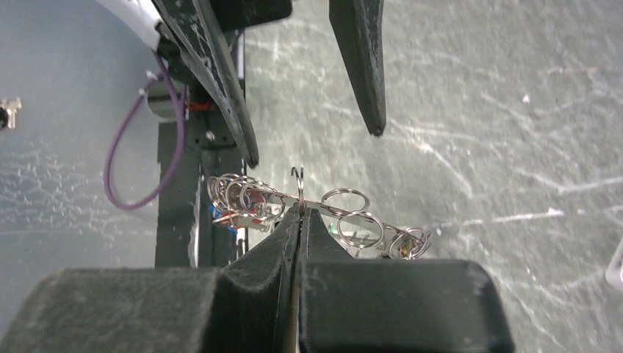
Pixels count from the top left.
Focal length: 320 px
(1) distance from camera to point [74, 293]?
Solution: About 1.3 in.
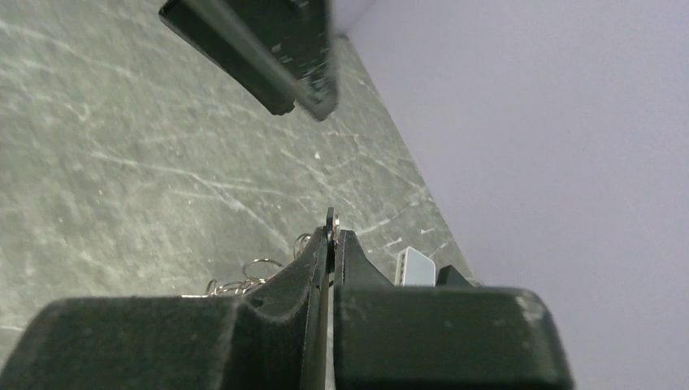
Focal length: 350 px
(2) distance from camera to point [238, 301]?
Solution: About 1.4 in.
